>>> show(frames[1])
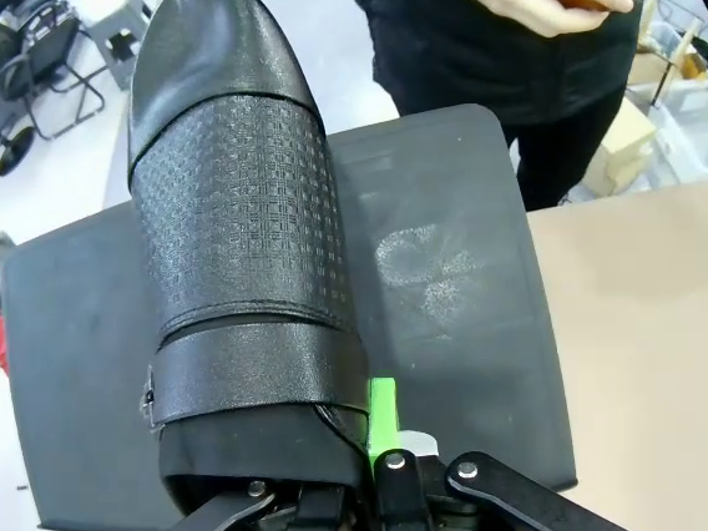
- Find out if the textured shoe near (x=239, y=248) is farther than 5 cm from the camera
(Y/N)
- Y
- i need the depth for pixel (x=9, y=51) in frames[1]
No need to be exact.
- 173 cm
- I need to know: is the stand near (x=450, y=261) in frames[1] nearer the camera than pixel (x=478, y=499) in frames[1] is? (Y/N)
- N
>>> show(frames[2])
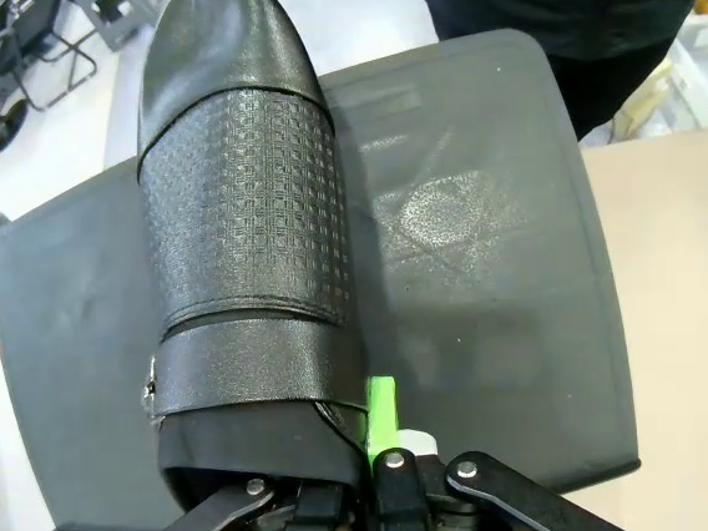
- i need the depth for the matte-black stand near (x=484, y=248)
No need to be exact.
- 22 cm
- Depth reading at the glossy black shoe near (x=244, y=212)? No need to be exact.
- 12 cm
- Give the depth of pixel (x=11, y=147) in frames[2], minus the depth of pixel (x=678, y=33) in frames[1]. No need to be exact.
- 68 cm
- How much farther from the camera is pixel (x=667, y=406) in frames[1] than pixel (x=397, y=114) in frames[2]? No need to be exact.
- 5 cm
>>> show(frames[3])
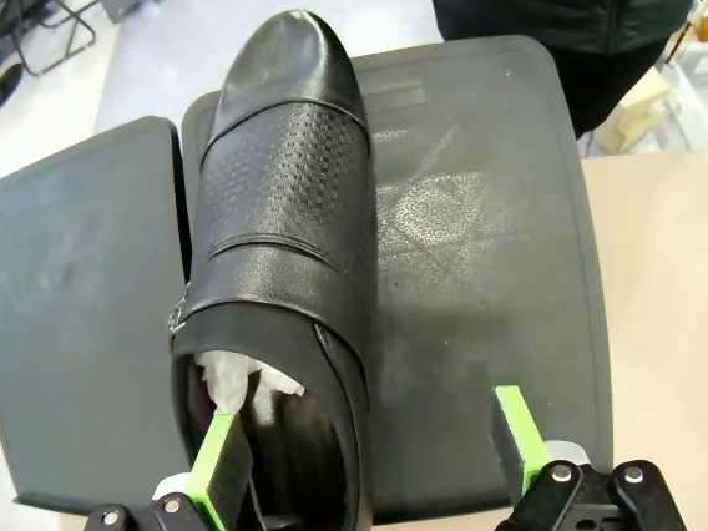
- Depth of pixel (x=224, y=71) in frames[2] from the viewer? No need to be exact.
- 13 cm
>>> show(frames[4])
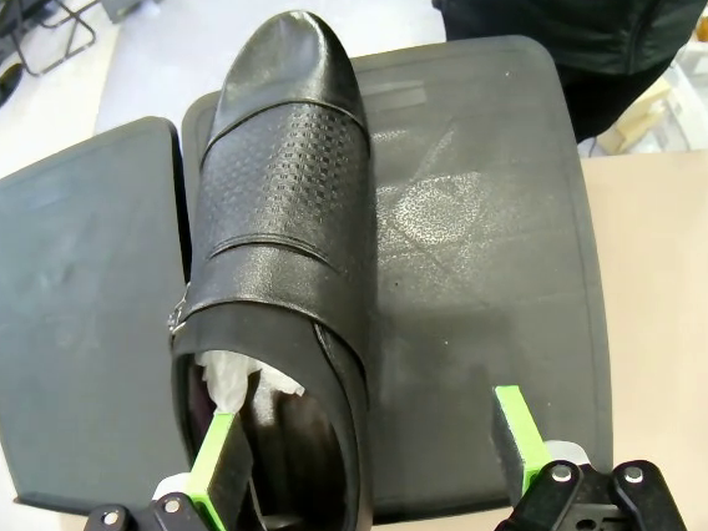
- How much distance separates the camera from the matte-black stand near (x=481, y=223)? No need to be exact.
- 22 cm
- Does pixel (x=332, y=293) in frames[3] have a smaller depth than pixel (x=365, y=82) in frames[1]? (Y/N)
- Y
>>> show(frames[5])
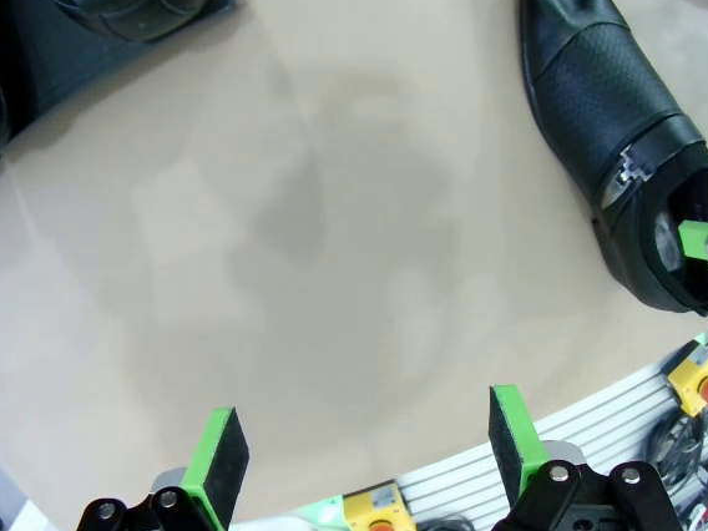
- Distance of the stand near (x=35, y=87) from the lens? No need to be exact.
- 21 cm
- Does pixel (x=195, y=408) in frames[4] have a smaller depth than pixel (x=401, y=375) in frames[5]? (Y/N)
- Y
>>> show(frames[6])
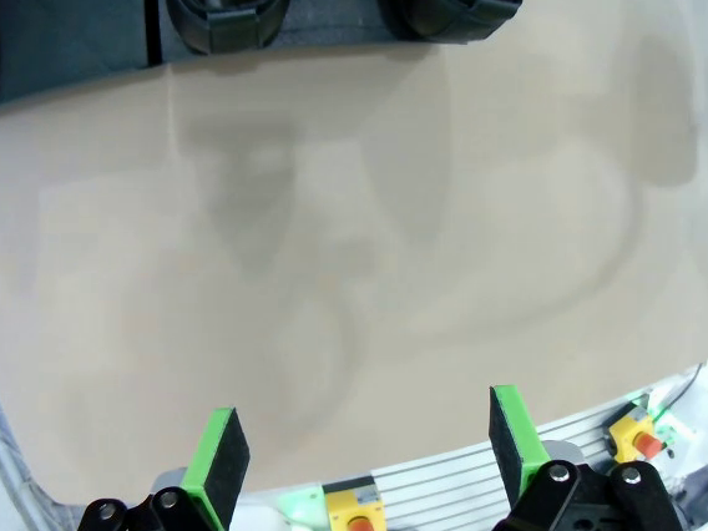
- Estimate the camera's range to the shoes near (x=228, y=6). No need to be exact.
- 18 cm
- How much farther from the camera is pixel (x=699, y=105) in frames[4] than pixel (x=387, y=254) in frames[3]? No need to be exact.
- 86 cm
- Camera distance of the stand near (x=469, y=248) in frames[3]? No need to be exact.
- 22 cm
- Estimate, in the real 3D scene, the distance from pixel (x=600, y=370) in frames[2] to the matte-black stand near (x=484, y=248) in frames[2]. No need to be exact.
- 9 cm
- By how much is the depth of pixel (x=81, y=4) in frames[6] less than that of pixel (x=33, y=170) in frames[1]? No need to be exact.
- 182 cm
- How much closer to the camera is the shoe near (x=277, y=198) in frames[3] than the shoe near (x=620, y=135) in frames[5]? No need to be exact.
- 8 cm
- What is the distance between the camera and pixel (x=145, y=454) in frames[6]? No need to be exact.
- 38 cm
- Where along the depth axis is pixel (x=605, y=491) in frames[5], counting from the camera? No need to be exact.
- 8 cm
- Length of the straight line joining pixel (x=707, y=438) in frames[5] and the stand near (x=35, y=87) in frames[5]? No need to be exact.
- 97 cm
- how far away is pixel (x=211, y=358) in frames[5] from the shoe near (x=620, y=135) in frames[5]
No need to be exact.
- 33 cm
